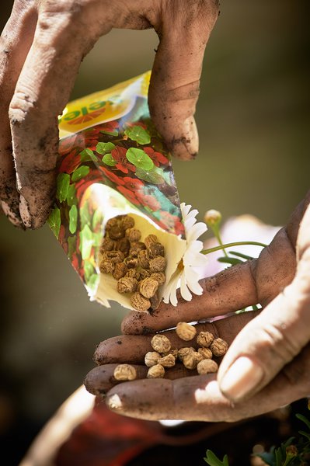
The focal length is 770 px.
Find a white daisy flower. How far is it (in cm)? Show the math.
Position in the image: (188, 260)
Edges: (175, 305), (196, 210)
Apparent size = √((196 − 175)² + (305 − 210)²) = 97 px
Physical size ≈ 4.3 cm
Distance = focal length × physical size / apparent size = 770 × 4.3 / 97 = 34.1 cm
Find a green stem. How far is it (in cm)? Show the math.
Position in the image: (233, 245)
Edges: (201, 251), (266, 245)
Apparent size = √((266 − 201)² + (251 − 245)²) = 65 px
Physical size ≈ 3.1 cm
Distance = focal length × physical size / apparent size = 770 × 3.1 / 65 = 36.7 cm
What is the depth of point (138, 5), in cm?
34.6
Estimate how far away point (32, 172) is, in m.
0.335
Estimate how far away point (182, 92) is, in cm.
37.1
